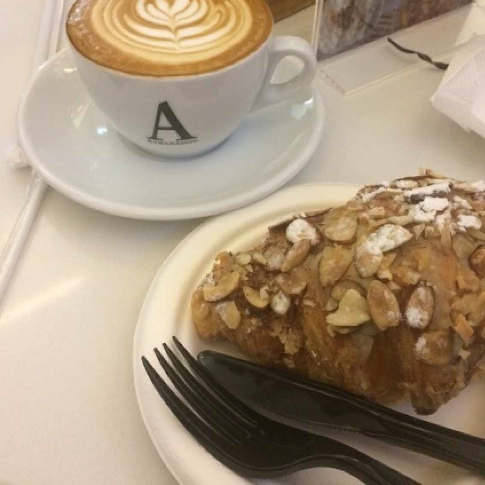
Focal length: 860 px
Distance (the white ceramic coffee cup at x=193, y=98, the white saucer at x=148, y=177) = 49 mm.
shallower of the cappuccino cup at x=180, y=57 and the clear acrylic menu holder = The cappuccino cup.
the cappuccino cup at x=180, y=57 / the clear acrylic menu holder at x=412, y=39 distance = 184 mm.
